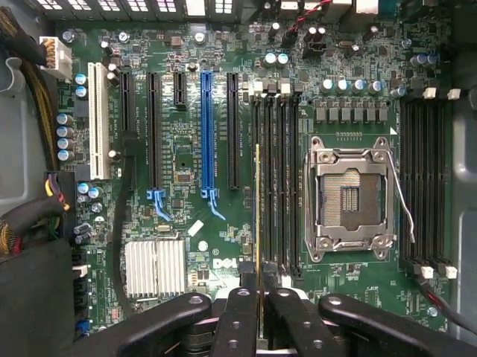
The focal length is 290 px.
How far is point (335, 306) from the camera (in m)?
0.097
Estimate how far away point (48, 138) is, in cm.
21.5
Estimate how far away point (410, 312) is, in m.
0.250
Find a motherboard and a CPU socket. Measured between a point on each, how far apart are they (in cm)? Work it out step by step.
Motherboard: at (280, 133), depth ≈ 23.4 cm
CPU socket: at (348, 182), depth ≈ 23.9 cm
Difference across the image ≈ 6.9 cm
Depth difference = 23.9 - 23.4 = 0.5 cm
Straight-line distance = √(difference across the image² + depth difference²) = √(6.9² + 0.5²) = 6.9 cm
